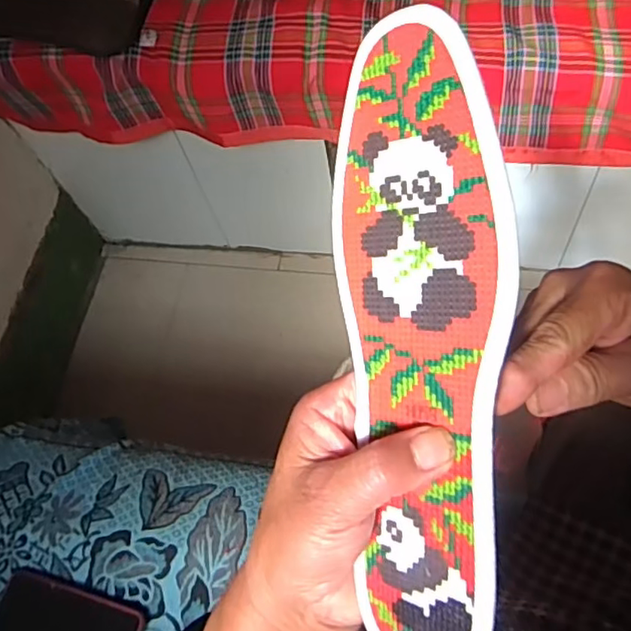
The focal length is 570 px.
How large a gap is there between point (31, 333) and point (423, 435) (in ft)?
3.76

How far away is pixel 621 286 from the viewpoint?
0.729 feet

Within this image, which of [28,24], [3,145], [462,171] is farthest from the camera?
[3,145]

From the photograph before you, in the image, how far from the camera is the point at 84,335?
1.32m

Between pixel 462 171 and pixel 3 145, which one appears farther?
pixel 3 145

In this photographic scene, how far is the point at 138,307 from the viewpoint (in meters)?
1.32

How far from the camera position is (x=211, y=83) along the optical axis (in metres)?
0.82

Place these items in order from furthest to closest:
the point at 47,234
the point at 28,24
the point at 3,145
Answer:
1. the point at 47,234
2. the point at 3,145
3. the point at 28,24

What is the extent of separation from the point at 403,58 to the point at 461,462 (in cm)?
14.6

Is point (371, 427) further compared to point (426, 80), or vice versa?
point (371, 427)

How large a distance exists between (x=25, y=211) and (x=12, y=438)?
0.54m

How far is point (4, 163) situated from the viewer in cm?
106.3

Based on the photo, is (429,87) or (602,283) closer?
(429,87)

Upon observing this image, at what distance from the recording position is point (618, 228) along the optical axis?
1.03m

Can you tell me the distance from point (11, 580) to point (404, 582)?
0.61 meters

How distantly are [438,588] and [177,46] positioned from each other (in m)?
0.82

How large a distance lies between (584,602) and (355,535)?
0.35 m

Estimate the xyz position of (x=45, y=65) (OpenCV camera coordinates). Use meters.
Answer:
(-0.400, -0.373, 0.868)

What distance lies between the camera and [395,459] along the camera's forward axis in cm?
19.8

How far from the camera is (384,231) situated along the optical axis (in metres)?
0.22

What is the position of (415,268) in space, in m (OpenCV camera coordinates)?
(0.037, -0.018, 0.209)

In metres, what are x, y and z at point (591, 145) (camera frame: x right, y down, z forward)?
(0.397, -0.244, 0.791)

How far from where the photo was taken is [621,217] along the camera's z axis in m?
1.01
